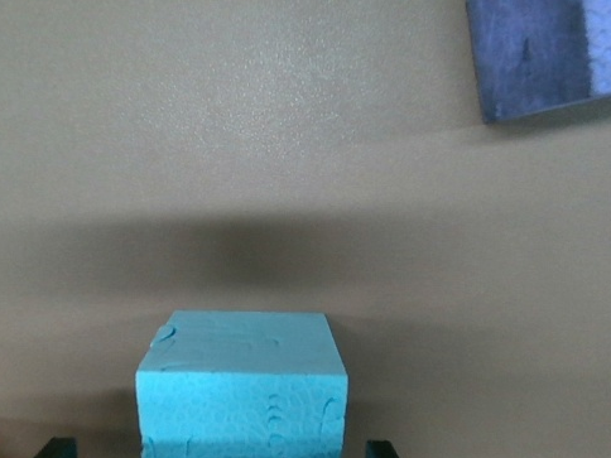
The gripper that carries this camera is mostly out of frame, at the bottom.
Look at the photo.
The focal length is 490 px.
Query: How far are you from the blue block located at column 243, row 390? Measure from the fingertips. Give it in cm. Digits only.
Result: 4.2
